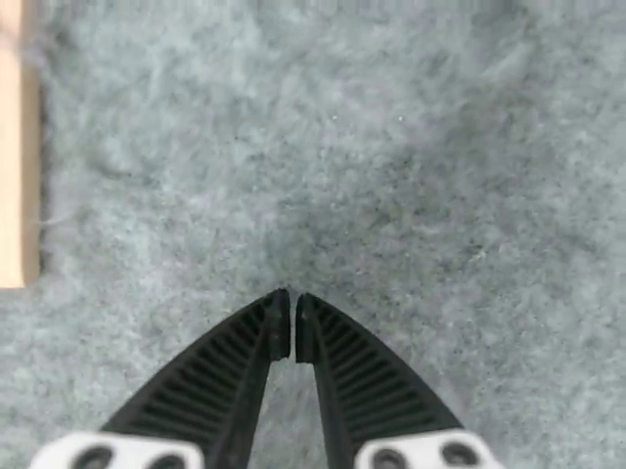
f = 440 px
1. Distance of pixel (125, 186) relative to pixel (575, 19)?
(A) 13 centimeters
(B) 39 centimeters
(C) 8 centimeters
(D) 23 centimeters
A
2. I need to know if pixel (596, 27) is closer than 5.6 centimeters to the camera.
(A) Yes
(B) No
B
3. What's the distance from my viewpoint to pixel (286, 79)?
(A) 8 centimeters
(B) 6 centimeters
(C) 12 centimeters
C
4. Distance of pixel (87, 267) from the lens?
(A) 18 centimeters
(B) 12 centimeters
B
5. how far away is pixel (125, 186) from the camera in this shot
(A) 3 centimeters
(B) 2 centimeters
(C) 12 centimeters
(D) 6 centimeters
C
